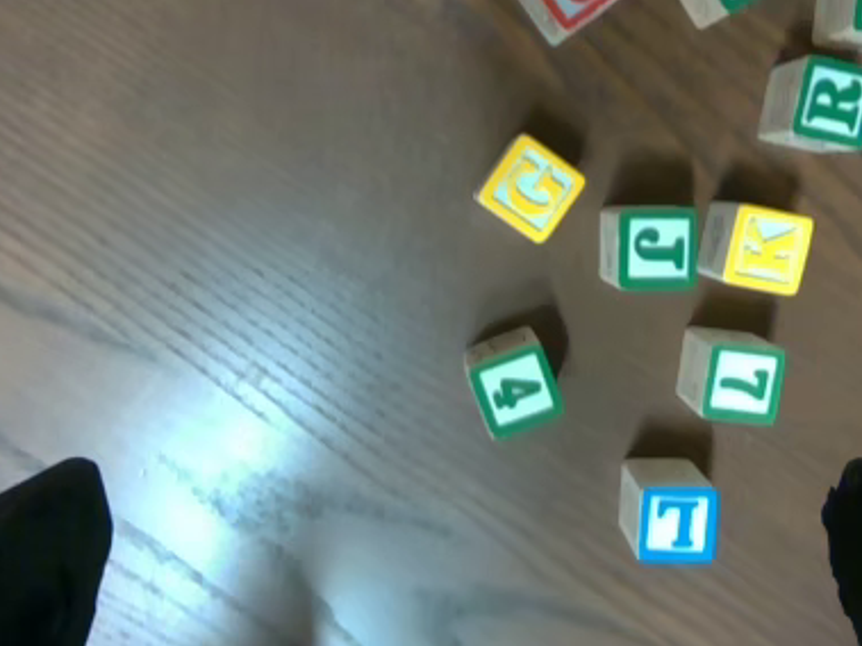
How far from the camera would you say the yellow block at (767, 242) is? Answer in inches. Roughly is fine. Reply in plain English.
Measured from the camera, the yellow block at (767, 242) is 11 in away.
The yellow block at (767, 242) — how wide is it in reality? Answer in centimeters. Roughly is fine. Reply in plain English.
A gripper closing on the yellow block at (767, 242) needs an opening of about 3 cm.
